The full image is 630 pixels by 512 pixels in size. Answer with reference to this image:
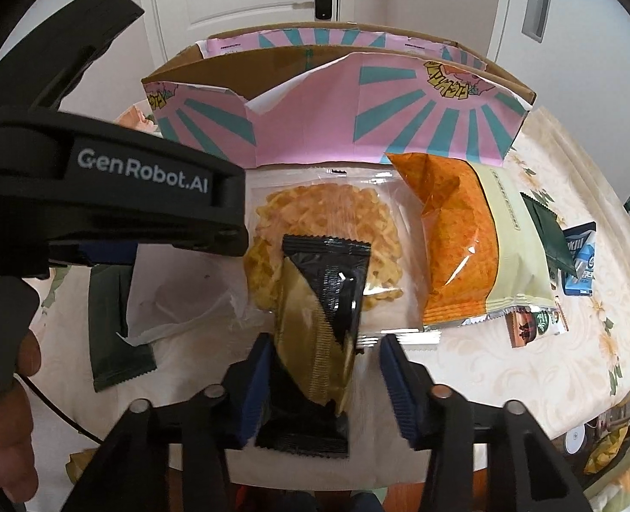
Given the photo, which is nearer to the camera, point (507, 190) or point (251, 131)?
point (507, 190)

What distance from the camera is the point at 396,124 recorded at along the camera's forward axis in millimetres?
172

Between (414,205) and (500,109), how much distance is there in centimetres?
11.5

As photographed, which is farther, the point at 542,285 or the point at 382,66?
the point at 382,66

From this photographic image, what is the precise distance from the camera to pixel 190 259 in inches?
5.33

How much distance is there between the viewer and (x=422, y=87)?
143mm

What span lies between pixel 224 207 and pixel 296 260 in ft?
0.15

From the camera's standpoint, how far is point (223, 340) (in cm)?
12.4

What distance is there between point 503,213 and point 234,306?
0.497ft

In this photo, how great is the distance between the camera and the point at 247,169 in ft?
0.68

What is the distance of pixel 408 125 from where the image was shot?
17.2 centimetres

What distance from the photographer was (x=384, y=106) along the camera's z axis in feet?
0.52

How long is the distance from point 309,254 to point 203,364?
0.08 meters

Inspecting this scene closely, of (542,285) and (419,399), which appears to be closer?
(419,399)

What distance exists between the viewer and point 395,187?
0.609ft

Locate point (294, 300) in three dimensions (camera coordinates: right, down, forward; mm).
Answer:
(-9, 19, 109)

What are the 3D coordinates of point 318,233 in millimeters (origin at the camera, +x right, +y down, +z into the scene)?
(2, -11, 130)

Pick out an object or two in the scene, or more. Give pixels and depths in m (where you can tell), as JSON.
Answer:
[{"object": "black-and-gold bar wrapper", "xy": [320, 307], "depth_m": 0.105}, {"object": "orange snack bag", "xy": [462, 234], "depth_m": 0.112}, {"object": "clear waffle packet", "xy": [325, 225]}, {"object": "pink-and-teal carton", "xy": [347, 105], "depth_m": 0.160}]
